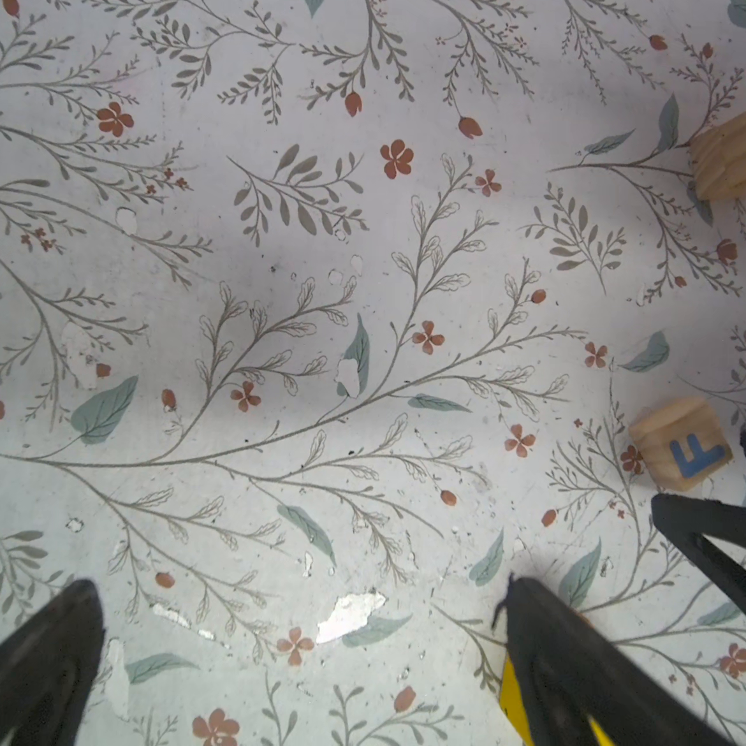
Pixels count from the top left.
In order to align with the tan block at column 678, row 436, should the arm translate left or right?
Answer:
Should be right.
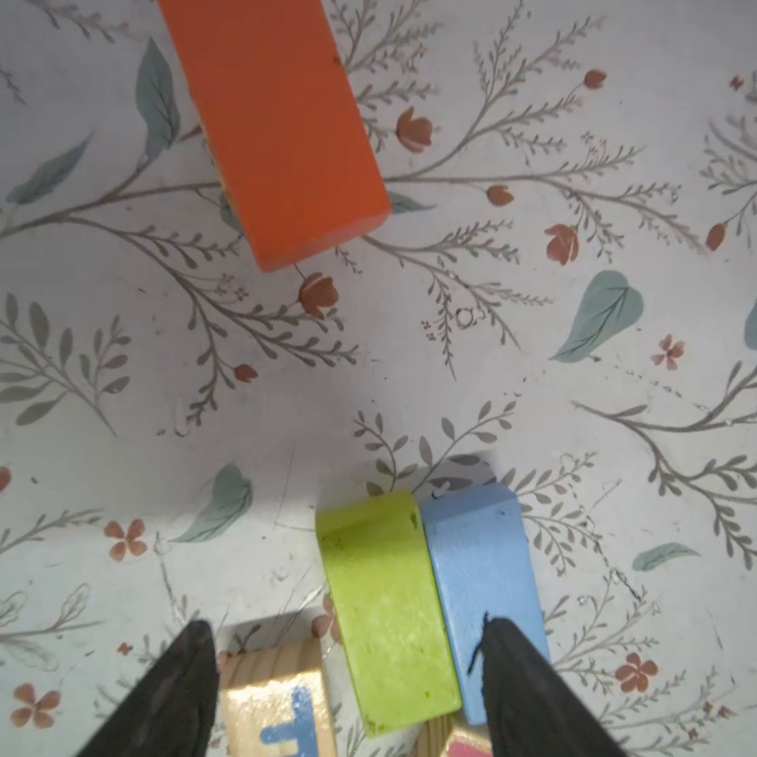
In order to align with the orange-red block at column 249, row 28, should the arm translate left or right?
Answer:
Should be left.
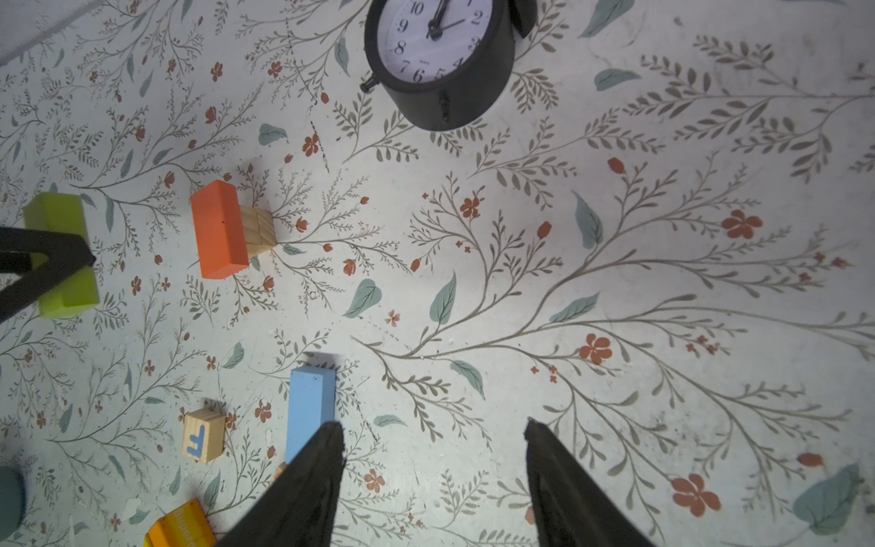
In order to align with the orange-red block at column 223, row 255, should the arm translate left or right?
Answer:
Should be left.
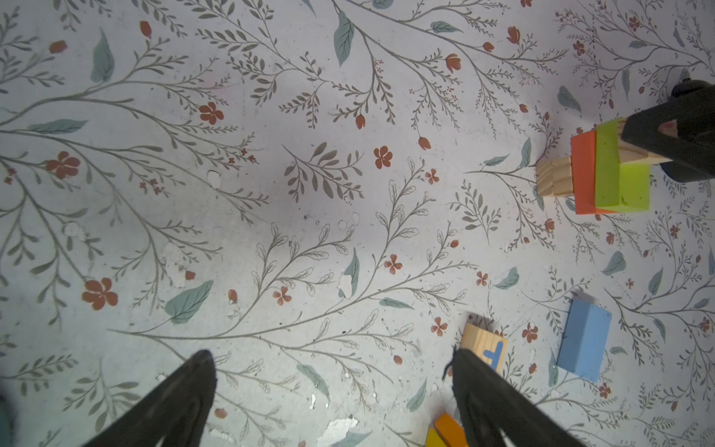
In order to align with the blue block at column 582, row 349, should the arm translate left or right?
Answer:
Should be right.
